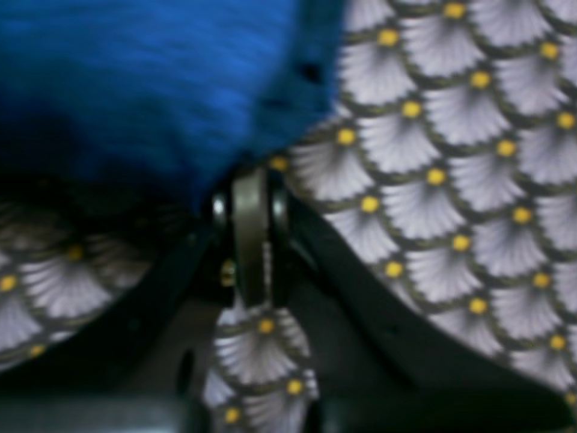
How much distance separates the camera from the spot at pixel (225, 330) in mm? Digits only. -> 125
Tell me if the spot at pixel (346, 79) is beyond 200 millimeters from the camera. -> nope
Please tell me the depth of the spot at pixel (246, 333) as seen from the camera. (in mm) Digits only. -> 126
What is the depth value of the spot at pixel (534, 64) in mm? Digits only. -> 131
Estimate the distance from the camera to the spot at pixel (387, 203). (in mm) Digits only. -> 130
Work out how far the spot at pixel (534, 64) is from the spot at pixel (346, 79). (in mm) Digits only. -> 72
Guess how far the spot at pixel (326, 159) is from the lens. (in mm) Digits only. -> 124
